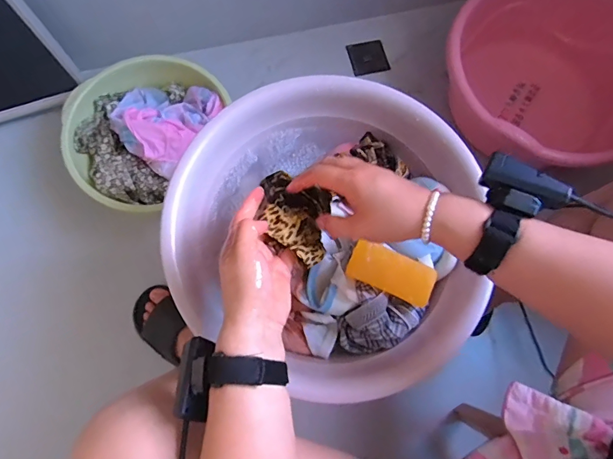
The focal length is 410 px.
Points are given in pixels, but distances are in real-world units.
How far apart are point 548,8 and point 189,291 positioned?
108.7 cm

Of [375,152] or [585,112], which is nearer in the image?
[375,152]

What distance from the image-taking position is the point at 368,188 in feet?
1.284

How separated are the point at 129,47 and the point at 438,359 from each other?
1.010 meters

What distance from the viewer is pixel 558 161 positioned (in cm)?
82.1

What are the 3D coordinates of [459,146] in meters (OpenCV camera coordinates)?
(0.201, -0.109, 0.544)

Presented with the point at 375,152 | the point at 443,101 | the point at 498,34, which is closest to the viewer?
the point at 375,152

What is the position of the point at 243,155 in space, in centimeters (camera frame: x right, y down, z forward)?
(-9.2, -10.7, 59.3)

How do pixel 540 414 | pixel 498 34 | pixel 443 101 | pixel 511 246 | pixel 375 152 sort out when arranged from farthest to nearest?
1. pixel 498 34
2. pixel 443 101
3. pixel 375 152
4. pixel 540 414
5. pixel 511 246

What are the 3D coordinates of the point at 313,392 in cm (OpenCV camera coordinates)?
(0.7, 18.3, 47.2)

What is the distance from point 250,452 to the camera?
1.062ft

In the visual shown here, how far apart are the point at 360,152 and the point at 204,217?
228 mm

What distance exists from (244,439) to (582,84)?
118.5cm

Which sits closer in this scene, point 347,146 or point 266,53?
point 347,146

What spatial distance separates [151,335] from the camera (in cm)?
84.9

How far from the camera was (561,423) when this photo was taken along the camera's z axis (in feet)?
1.434

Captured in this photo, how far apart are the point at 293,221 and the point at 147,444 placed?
246 mm

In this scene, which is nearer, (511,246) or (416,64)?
(511,246)

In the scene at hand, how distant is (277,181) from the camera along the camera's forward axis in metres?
0.475

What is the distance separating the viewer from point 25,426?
1.241 meters

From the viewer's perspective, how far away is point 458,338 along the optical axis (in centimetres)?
48.9

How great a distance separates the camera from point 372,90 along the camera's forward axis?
0.553 meters

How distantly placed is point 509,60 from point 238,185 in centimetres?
98.6
